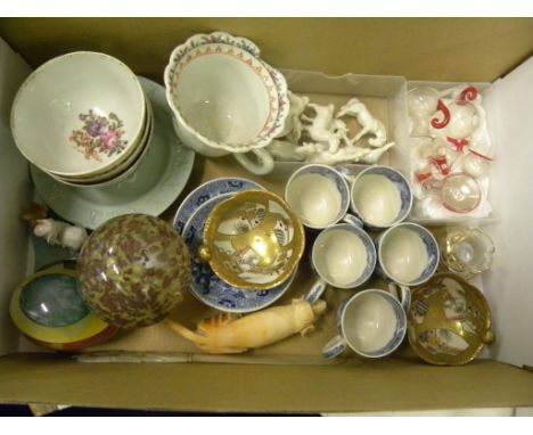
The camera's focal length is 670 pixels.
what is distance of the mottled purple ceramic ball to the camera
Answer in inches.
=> 25.2
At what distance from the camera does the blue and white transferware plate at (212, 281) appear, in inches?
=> 29.8
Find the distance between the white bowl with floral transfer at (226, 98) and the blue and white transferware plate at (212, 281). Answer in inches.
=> 8.5
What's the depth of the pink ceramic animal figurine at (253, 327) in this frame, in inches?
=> 29.2
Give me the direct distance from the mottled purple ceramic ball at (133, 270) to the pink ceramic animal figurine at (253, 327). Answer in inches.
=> 6.6
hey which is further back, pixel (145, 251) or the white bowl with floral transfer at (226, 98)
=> white bowl with floral transfer at (226, 98)
